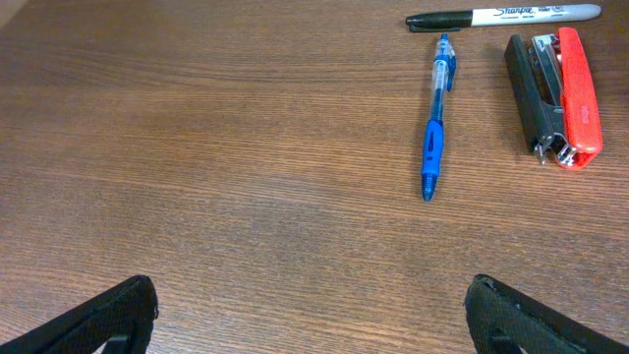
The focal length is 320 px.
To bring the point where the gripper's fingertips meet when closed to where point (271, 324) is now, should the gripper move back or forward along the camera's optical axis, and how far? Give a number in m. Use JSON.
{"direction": "forward", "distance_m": 0.085}

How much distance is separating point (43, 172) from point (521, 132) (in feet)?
1.24

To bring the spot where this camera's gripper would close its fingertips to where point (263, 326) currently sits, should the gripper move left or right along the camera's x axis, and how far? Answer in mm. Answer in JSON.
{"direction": "left", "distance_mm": 29}

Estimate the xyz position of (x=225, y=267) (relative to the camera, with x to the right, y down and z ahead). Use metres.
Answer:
(-0.057, 0.057, 0.202)

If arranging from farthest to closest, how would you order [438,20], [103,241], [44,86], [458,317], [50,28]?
[50,28]
[44,86]
[438,20]
[103,241]
[458,317]

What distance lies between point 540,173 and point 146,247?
0.851 ft

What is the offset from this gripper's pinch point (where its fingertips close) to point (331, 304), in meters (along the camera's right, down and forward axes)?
(0.010, 0.037, 0.084)

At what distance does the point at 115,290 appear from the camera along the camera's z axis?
8.0 cm

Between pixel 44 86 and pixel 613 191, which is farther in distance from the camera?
pixel 44 86

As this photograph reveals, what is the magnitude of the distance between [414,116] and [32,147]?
34.1cm

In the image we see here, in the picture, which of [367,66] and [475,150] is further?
[367,66]

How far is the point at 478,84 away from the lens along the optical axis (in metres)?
0.23

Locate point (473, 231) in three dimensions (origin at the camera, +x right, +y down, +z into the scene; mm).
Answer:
(91, 31, 183)

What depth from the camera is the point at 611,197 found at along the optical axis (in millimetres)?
177

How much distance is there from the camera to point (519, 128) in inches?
8.19

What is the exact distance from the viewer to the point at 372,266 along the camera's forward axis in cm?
18.5

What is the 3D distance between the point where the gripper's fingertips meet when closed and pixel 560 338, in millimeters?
59

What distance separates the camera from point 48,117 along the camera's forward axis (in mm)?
311

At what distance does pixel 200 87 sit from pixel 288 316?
0.21 metres

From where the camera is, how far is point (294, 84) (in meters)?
0.27

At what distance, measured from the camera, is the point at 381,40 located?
0.27 meters

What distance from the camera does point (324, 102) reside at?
0.821 ft

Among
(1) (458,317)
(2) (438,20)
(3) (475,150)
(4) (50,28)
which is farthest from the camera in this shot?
(4) (50,28)

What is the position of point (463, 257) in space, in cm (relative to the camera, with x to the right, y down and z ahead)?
(8.3, 4.4, 17.8)

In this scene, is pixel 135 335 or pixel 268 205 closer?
pixel 135 335

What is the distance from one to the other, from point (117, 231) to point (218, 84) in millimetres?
146

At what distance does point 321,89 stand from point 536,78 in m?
0.15
